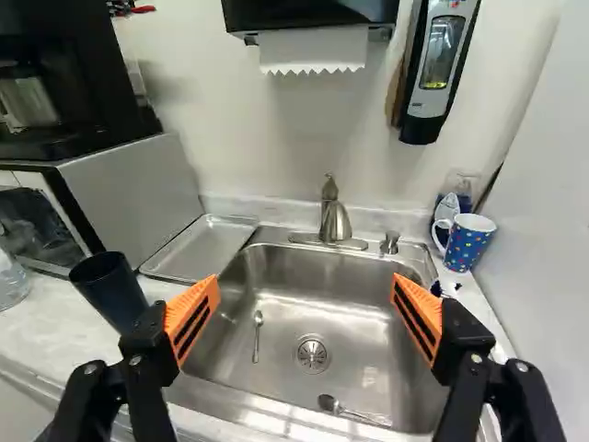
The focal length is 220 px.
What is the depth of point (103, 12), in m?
0.451
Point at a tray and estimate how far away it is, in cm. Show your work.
Position in the image: (201, 250)
Endpoints: (166, 279), (243, 216)
Span in pixels = √((243 - 166)² + (279 - 216)²) = 99 px
Real span ≈ 32.8 cm
Distance = focal length × real span / span in pixels = 220 × 32.8 / 99 = 72.9 cm
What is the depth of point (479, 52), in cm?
47.3
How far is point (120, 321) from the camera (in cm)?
43.4
